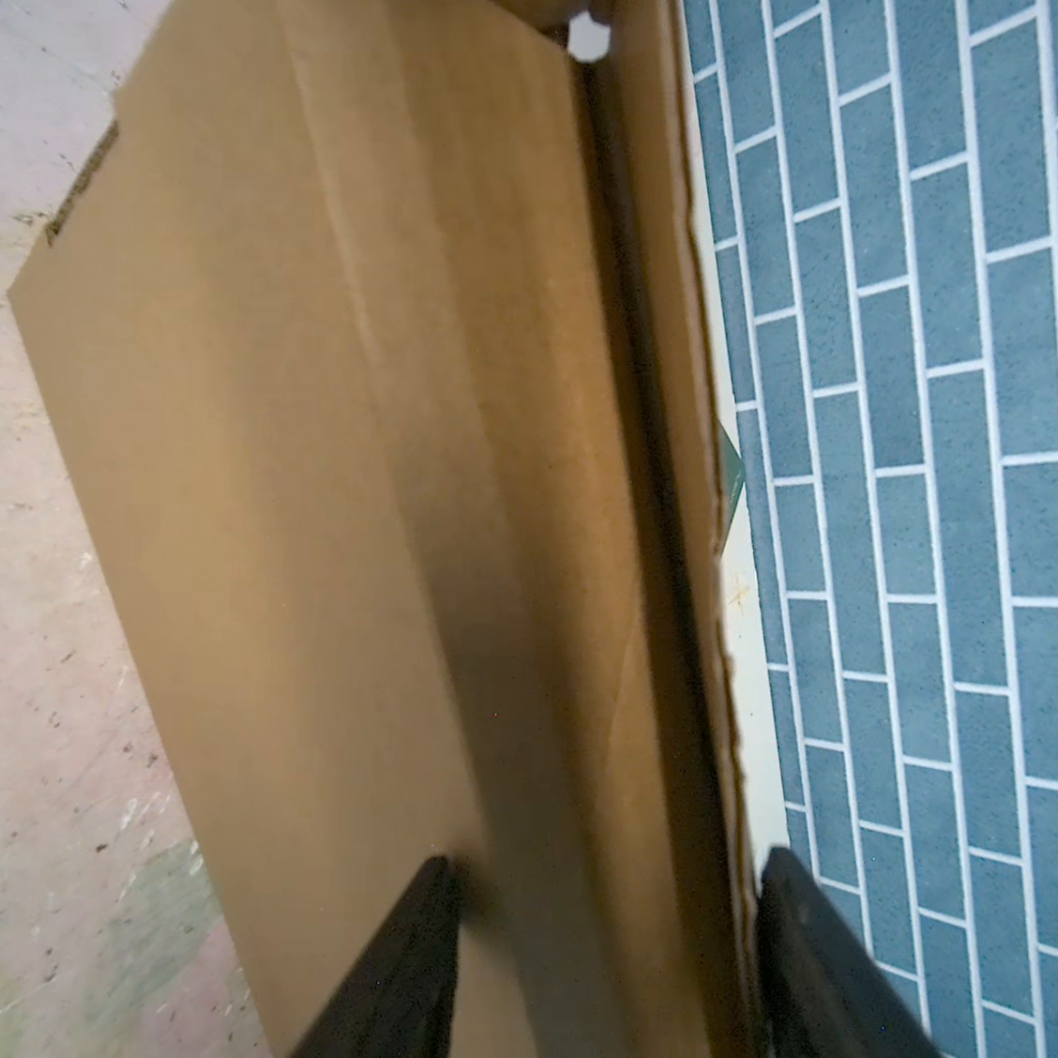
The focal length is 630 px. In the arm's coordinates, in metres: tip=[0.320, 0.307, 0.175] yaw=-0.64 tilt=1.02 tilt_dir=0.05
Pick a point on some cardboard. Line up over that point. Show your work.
Cardboard: at (344, 421)
Going straight down, the gripper lands at: (591, 885)
Error right in the image ~ -0.034 m
Error up in the image ~ 0.061 m
Image right, in the arm's axes = (cos(yaw), sin(yaw)) = (cos(-0.64), sin(-0.64)) = (0.802, -0.597)
Image up, in the arm's axes = (-sin(yaw), cos(yaw)) = (0.597, 0.802)
Move = error right * image right + error up * image up = -0.034 * (0.802, -0.597) + 0.061 * (0.597, 0.802) = (0.009, 0.069) m
Goal = tip + move = (0.320, 0.307) + (0.009, 0.069) = (0.329, 0.376) m
Distance to move = sqrt(0.009**2 + 0.069**2) = 0.070 m
Lined up before moving (within 0.02 m)? 0.070 >= 0.02, so no
